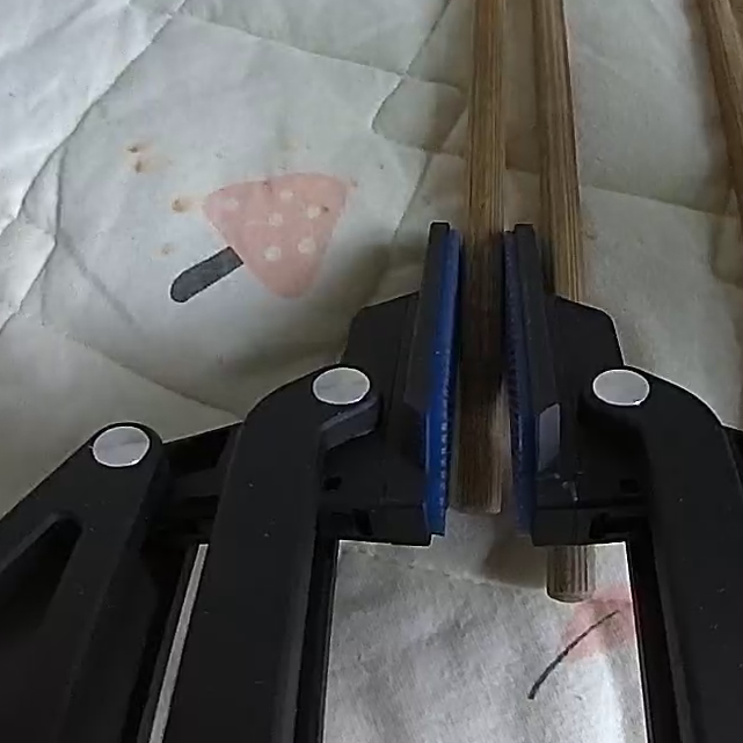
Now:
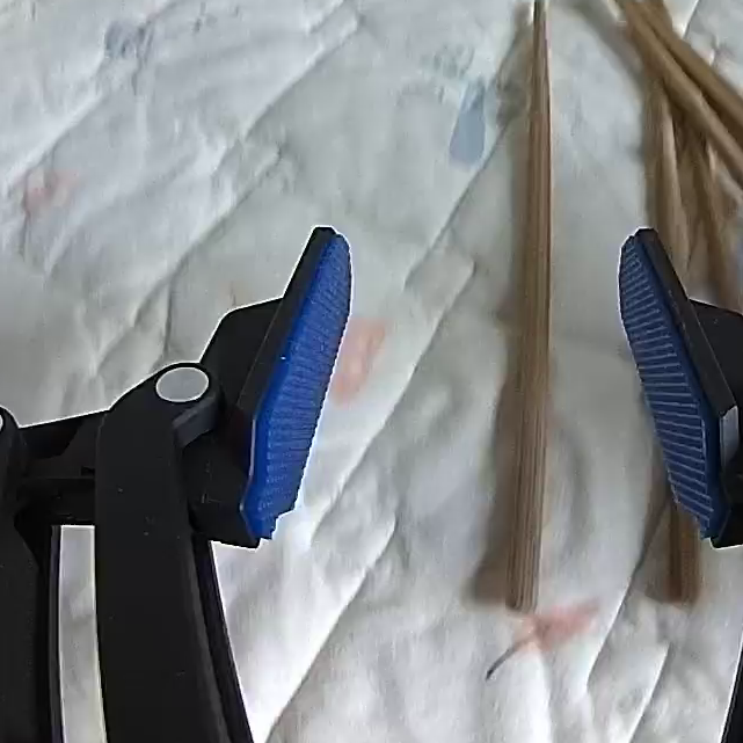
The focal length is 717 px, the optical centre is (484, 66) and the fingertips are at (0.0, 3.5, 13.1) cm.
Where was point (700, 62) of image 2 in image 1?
out of view
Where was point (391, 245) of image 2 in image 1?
[351, 75]
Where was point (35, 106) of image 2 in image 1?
out of view
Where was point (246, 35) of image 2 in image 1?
out of view
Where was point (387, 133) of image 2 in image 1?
out of view
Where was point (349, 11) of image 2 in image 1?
out of view
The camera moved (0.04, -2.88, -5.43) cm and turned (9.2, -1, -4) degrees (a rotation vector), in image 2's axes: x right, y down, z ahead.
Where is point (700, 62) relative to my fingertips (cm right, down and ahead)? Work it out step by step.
In image 1: out of view, so can't triangulate
Depth ≈ 28.2 cm
Right of the camera ≈ 8.8 cm
Down from the camera ≈ -0.2 cm
Offset = (right, down, depth) - fingertips = (8.8, -0.2, 28.2) - (0.0, 3.5, 13.1) = (8.8, -3.7, 15.1) cm
Would closing now pinch that exact spot? no
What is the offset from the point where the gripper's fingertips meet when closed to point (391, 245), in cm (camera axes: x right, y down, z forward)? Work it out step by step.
In image 1: (351, 75)
Lens distortion: too large to triangulate
Depth ≈ 20.7 cm
Right of the camera ≈ -2.8 cm
Down from the camera ≈ 5.3 cm
Offset = (right, down, depth) - fingertips = (-2.8, 5.3, 20.7) - (0.0, 3.5, 13.1) = (-2.8, 1.8, 7.6) cm
Would closing now pinch that exact spot? no
